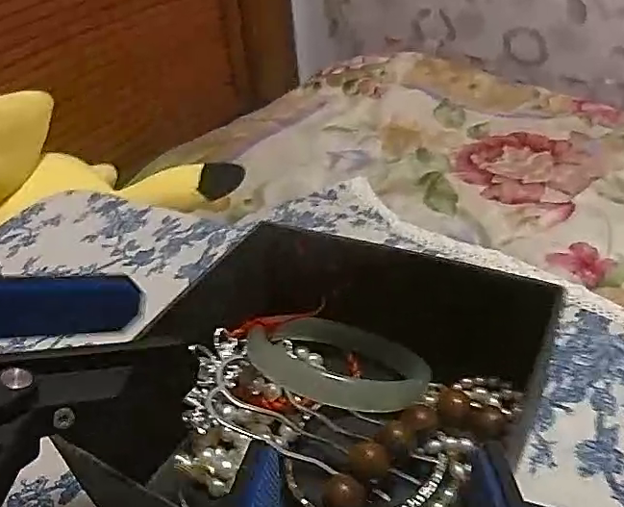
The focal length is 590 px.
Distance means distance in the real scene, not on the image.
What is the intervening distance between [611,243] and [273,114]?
69.2 centimetres

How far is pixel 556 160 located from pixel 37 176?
2.742 ft

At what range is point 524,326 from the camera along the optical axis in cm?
20.0

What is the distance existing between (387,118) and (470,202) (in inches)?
12.91

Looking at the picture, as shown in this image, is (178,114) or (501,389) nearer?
(501,389)

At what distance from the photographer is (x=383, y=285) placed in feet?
0.747

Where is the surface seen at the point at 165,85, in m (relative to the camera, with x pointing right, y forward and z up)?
(-0.296, 1.136, 0.339)

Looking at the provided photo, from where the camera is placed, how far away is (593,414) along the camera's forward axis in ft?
0.688

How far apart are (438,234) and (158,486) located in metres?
0.657

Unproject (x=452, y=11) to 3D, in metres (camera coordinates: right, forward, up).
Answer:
(0.465, 1.900, 0.852)

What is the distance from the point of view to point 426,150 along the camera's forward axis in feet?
3.442

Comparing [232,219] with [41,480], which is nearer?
[41,480]

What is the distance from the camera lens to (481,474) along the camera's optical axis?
0.333 ft

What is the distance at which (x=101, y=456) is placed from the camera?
187 millimetres

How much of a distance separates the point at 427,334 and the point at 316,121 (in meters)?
0.940

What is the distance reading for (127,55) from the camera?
3.387 feet

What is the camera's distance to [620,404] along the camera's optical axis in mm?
211

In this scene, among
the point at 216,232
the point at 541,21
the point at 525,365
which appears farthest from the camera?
the point at 541,21

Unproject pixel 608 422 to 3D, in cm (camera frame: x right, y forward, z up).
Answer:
(11.6, 20.5, -6.5)

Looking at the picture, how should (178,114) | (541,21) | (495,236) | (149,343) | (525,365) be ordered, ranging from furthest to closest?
1. (541,21)
2. (178,114)
3. (495,236)
4. (525,365)
5. (149,343)

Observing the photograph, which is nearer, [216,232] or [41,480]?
[41,480]

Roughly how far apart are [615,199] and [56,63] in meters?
0.951

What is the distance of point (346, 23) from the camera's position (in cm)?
215.0
